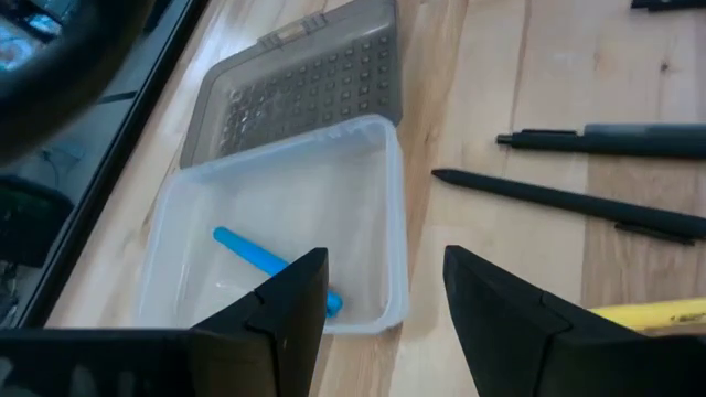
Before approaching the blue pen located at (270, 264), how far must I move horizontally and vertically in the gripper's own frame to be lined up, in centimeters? Left by 7.1 centimeters, down by 7.2 centimeters.
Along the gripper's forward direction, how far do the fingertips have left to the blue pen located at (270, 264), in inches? 5.0 inches.
